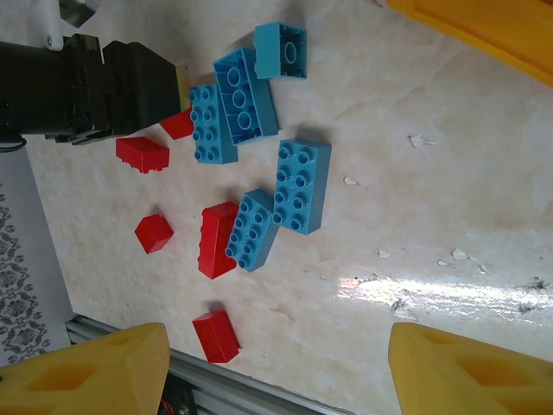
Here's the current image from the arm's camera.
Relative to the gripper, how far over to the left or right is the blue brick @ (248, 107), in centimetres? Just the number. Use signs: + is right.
-2.1
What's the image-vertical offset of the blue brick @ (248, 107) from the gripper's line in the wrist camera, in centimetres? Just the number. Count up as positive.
+3.2
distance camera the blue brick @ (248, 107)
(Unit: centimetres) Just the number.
25.2
